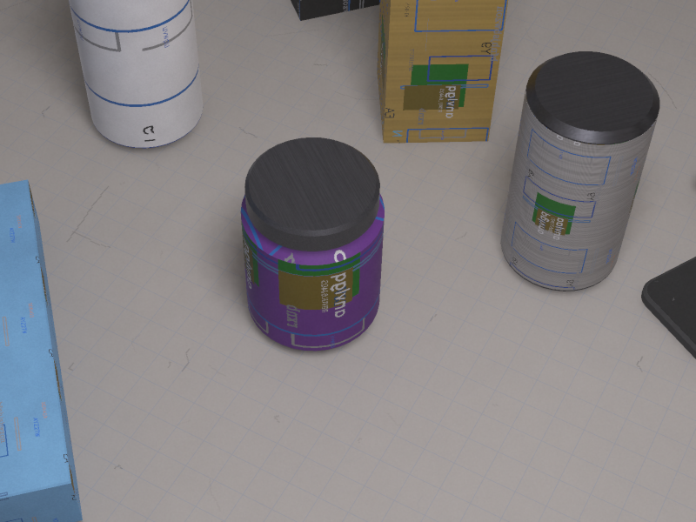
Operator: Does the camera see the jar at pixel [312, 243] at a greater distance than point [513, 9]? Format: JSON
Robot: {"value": false}
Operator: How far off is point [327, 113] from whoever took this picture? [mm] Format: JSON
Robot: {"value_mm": 779}
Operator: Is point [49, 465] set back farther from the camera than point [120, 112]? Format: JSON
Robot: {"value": false}
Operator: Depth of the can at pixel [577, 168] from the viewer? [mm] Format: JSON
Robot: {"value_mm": 613}
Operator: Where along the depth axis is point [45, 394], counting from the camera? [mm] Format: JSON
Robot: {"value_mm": 599}
